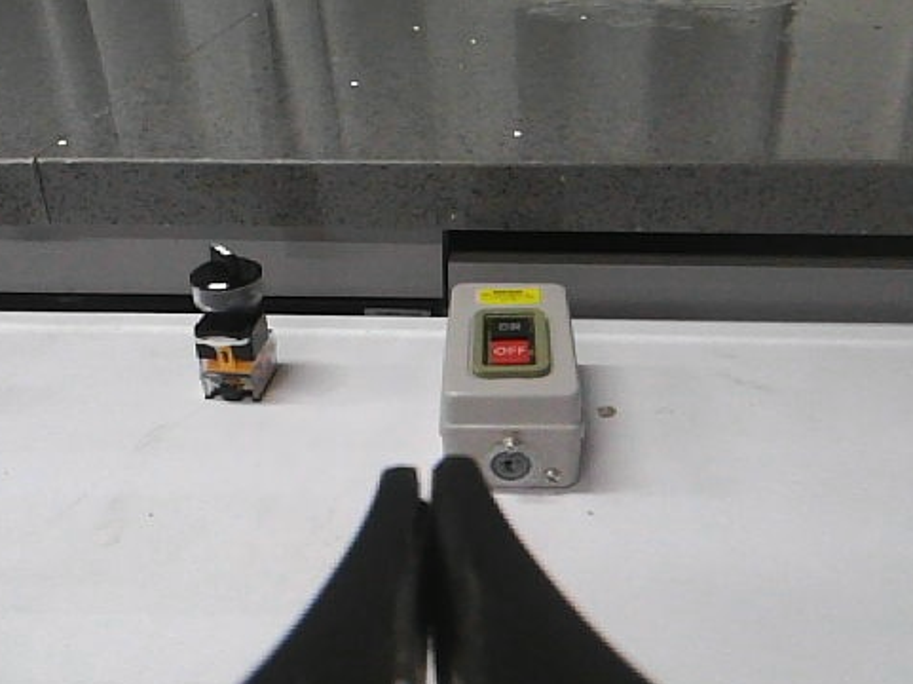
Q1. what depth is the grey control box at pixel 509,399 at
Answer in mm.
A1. Close to 375 millimetres.

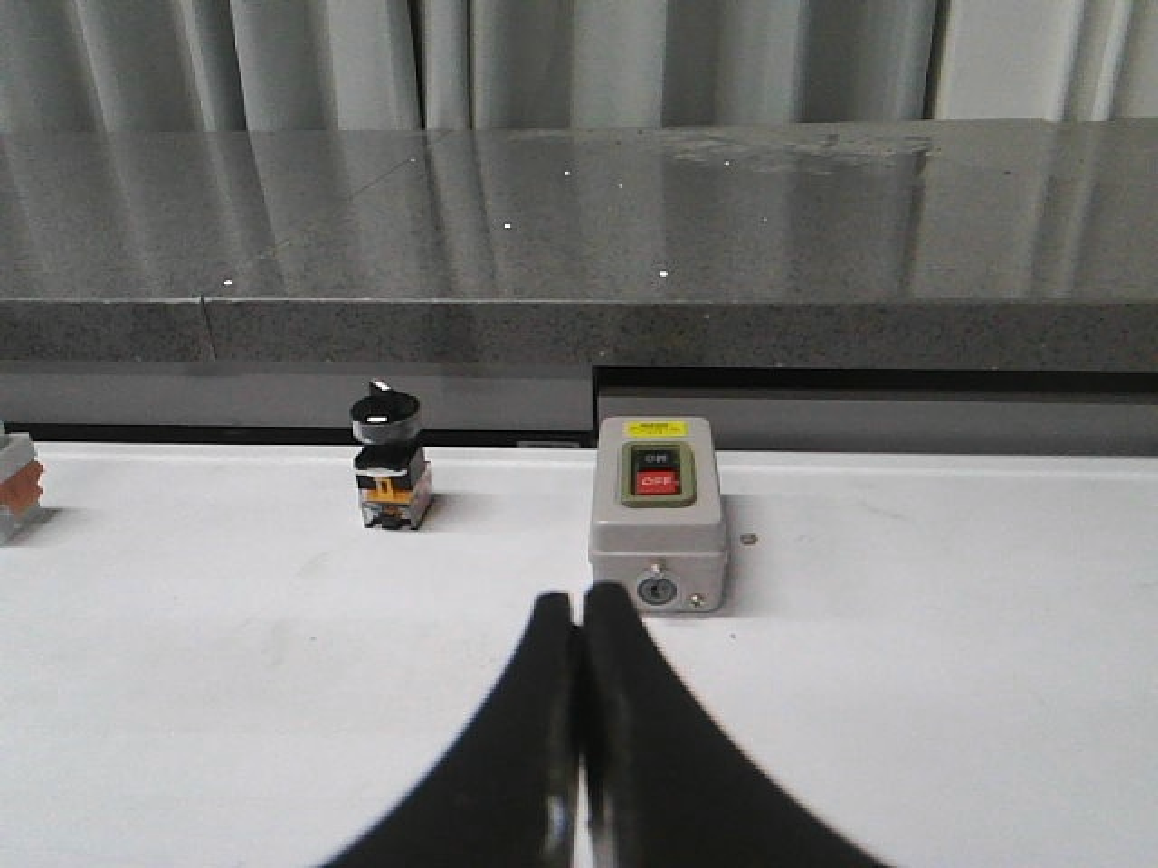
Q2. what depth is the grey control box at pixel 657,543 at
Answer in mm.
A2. Close to 377 millimetres.

